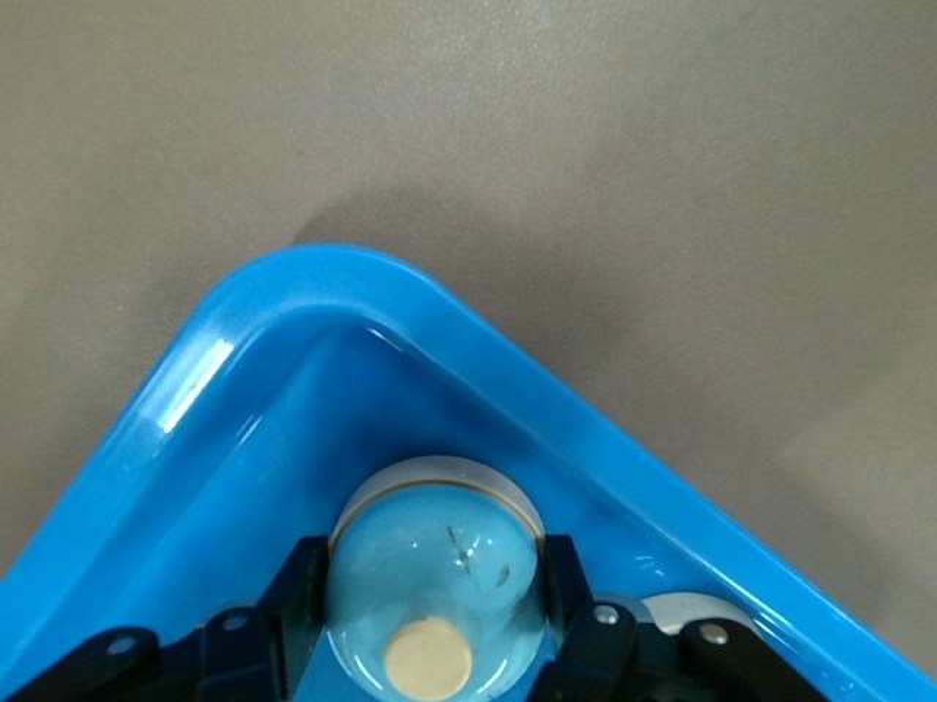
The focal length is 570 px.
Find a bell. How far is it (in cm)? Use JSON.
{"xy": [439, 563], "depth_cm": 12.5}
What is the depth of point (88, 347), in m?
0.151
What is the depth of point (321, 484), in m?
0.160
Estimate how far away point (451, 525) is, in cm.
12.9
